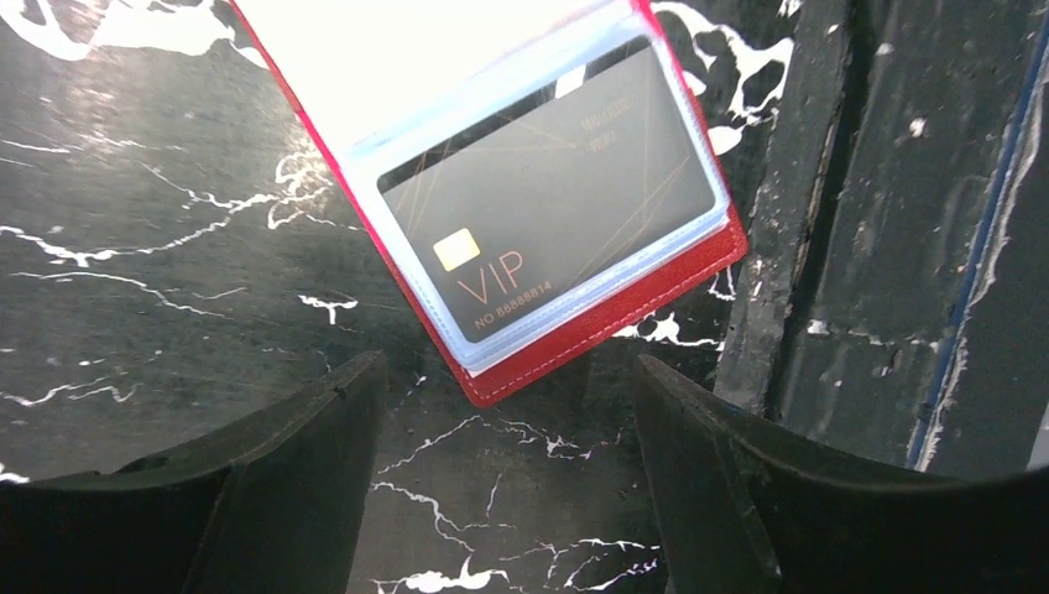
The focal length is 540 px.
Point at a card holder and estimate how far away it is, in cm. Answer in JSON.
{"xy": [537, 191], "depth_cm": 15.1}
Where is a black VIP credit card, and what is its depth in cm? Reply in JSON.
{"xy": [569, 180], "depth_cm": 15.2}
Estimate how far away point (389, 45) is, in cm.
13.6
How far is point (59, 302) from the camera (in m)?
0.144
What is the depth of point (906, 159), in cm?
18.9
